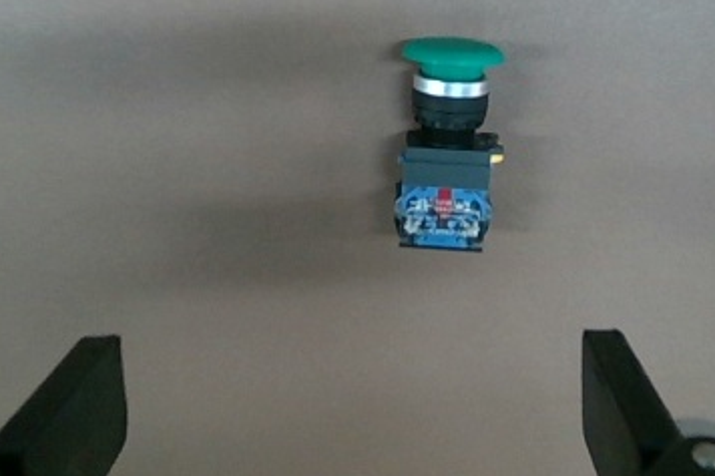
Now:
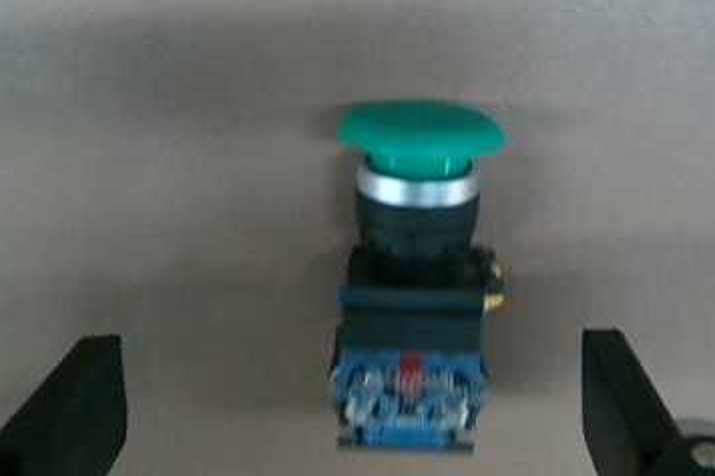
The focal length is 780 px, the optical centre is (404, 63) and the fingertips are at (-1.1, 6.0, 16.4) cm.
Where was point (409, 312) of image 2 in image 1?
[444, 163]
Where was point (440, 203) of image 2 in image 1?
[465, 96]
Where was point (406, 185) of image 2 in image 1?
[444, 84]
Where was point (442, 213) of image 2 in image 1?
[466, 102]
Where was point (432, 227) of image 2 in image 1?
[460, 110]
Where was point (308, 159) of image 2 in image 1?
[381, 73]
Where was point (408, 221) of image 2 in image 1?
[445, 106]
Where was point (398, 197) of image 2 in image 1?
[439, 91]
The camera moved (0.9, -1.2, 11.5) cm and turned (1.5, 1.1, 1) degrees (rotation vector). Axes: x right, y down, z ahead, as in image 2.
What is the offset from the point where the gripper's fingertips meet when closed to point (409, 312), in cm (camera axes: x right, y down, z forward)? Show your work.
In image 1: (444, 163)
Lens distortion: small
Without the rotation = (444, 163) rotated by (-1.5, -1.1, -1) degrees = (431, 183)
Parallax in y = 183 - 312 = -129 px
Pixels from centre = 183 - 63 = 120 px
Depth = (focal length * move down - pixels from centre * move ahead) / parallax = (780 * (-1.2) - 120 * 11.5) / (-129) = (-936 - 1380) / (-129) = -2316 / (-129) = 18.0 cm
Right of the camera = (x - centre x) * depth / focal length = (409 - 404) * 18.0 / 780 = 0.1 cm
Down from the camera = (y - centre y) * depth / focal length = (312 - 63) * 18.0 / 780 = 5.7 cm
Offset = (right, down, depth) - fingertips = (0.1, 5.7, 18.0) - (-1.1, 6.0, 16.4) = (1.2, -0.3, 1.6) cm
Is that point where the fingertips would close? no
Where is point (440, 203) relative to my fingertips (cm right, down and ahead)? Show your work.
In image 1: (465, 96)
Lens distortion: small
Without the rotation = (465, 96) rotated by (-1.5, -1.1, -1) degrees = (451, 115)
Parallax in y = 115 - 203 = -88 px
Pixels from centre = 115 - 63 = 52 px
Depth = (focal length * move down - pixels from centre * move ahead) / parallax = (780 * (-1.2) - 52 * 11.5) / (-88) = (-936 - 598) / (-88) = -1534 / (-88) = 17.4 cm
Right of the camera = (x - centre x) * depth / focal length = (440 - 404) * 17.4 / 780 = 0.8 cm
Down from the camera = (y - centre y) * depth / focal length = (203 - 63) * 17.4 / 780 = 3.1 cm
Offset = (right, down, depth) - fingertips = (0.8, 3.1, 17.4) - (-1.1, 6.0, 16.4) = (1.9, -2.9, 1.0) cm
Is that point where the fingertips would close? no
